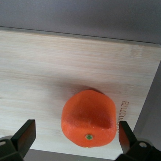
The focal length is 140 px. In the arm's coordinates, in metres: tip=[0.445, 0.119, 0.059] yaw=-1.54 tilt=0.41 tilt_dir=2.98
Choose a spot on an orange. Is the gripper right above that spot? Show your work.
Orange: pixel (89, 117)
Where the gripper would land: (77, 128)
Error right in the picture: about 0.013 m
Error up in the picture: about 0.015 m
Picture right, in the arm's axes = (cos(yaw), sin(yaw)) = (cos(-1.54), sin(-1.54)) = (0.031, -1.000)
Picture up, in the arm's axes = (-sin(yaw), cos(yaw)) = (1.000, 0.031)
Move = error right * picture right + error up * picture up = 0.013 * (0.031, -1.000) + 0.015 * (1.000, 0.031) = (0.015, -0.013) m
Goal = tip + move = (0.445, 0.119) + (0.015, -0.013) = (0.460, 0.106) m
Distance to move = sqrt(0.015^2 + (-0.013)^2) = 0.01985 m
Lined up (within 0.02 m)? 0.01985 < 0.02, so yes
